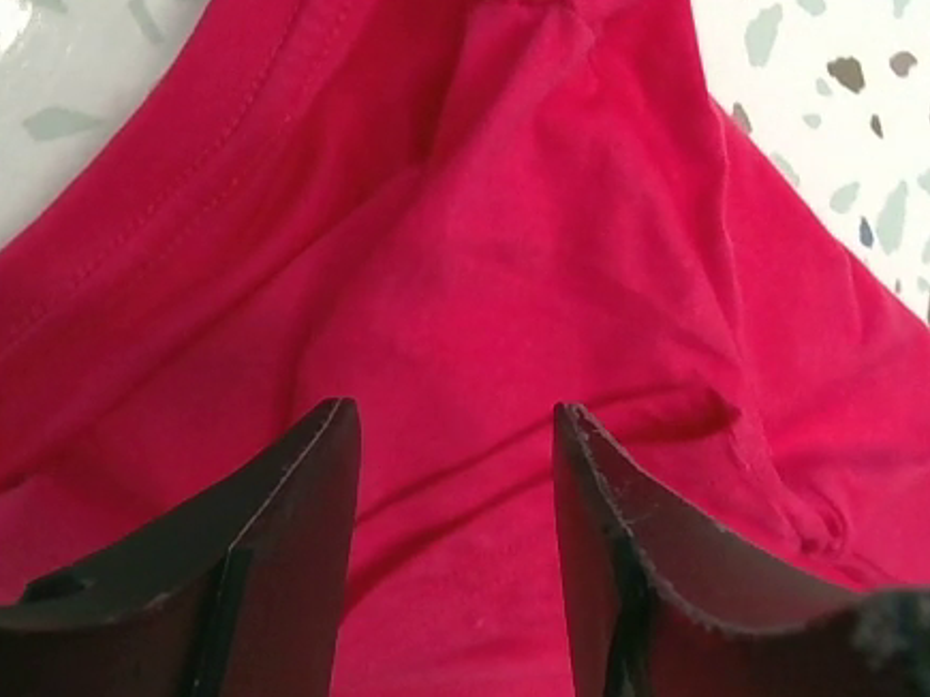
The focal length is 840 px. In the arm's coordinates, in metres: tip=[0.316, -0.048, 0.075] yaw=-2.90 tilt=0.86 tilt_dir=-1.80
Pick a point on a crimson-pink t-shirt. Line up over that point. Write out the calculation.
Crimson-pink t-shirt: at (430, 180)
Spot straight below the gripper: (352, 364)
Error right in the picture ~ 0.017 m
Error up in the picture ~ 0.043 m
Picture right, in the arm's axes = (cos(yaw), sin(yaw)) = (cos(-2.90), sin(-2.90)) = (-0.971, -0.239)
Picture up, in the arm's axes = (-sin(yaw), cos(yaw)) = (0.239, -0.971)
Move = error right * picture right + error up * picture up = 0.017 * (-0.971, -0.239) + 0.043 * (0.239, -0.971) = (-0.006, -0.046) m
Target = tip + move = (0.316, -0.048) + (-0.006, -0.046) = (0.310, -0.094) m
Distance to move = sqrt((-0.006)**2 + (-0.046)**2) = 0.046 m
Lined up to begin with (within 0.02 m)? 0.046 >= 0.02, so no
